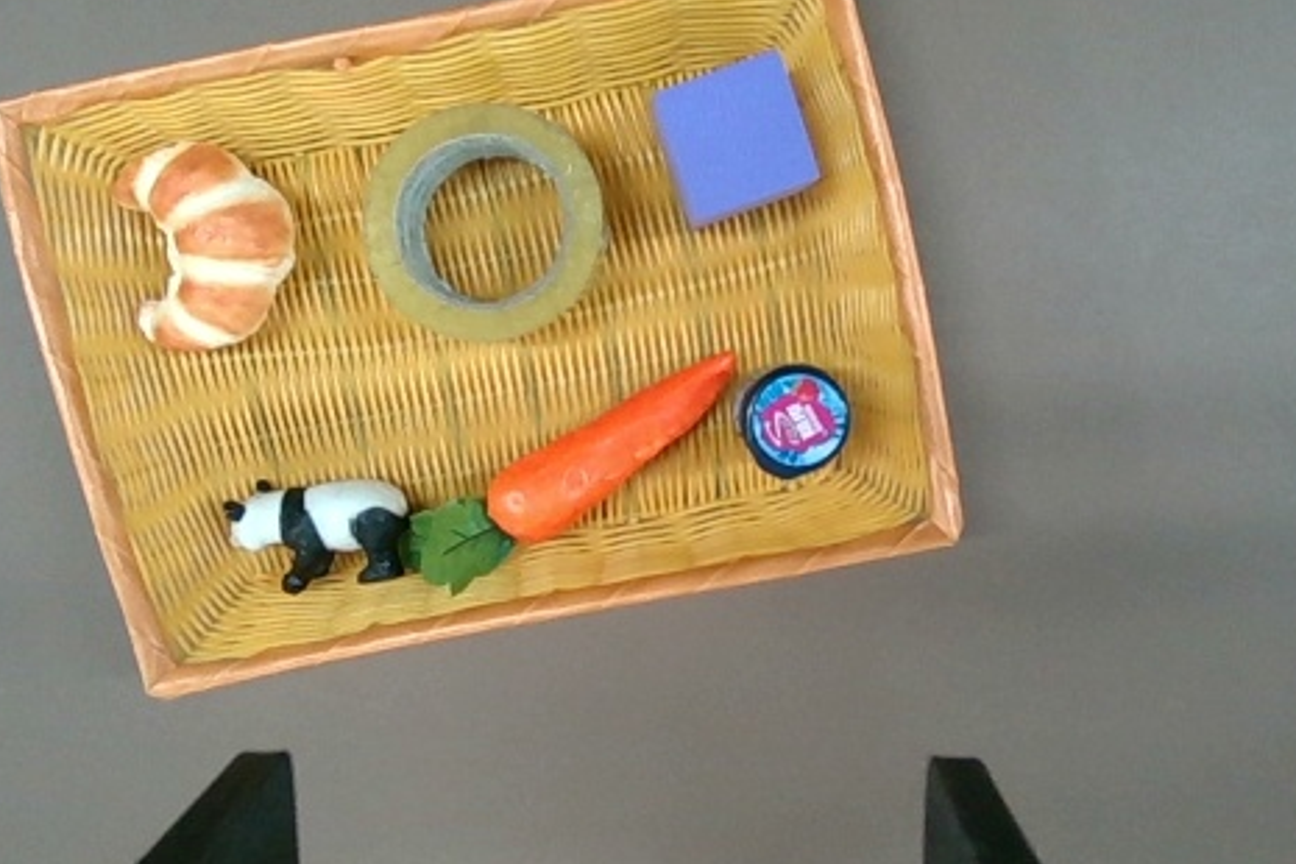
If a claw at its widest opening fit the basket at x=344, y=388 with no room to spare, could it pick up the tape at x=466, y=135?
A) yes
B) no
A)
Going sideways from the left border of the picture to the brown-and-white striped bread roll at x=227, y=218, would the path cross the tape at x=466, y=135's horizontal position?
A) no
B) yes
A)
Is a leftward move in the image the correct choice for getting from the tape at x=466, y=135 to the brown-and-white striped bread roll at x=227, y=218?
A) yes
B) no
A)
